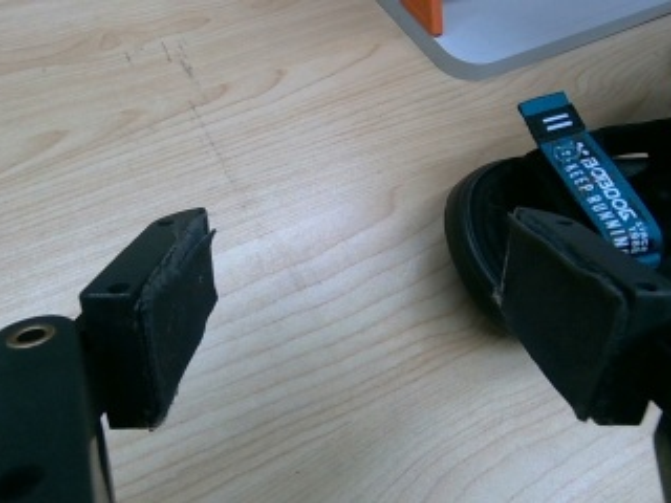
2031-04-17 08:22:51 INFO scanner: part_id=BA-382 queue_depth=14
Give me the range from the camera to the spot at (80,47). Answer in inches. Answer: 9.8 in.
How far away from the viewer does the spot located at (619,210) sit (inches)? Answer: 6.0 in.
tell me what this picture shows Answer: a black gripper's two fingers are over a pale wood-grain surface, with a rounded black item carrying a blue printed tag on the right and part of a grey-edged panel with an orange piece at the top.
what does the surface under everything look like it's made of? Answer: it looks like light wood or a wood-grain laminate.
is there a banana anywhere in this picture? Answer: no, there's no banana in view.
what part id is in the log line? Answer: BA-382
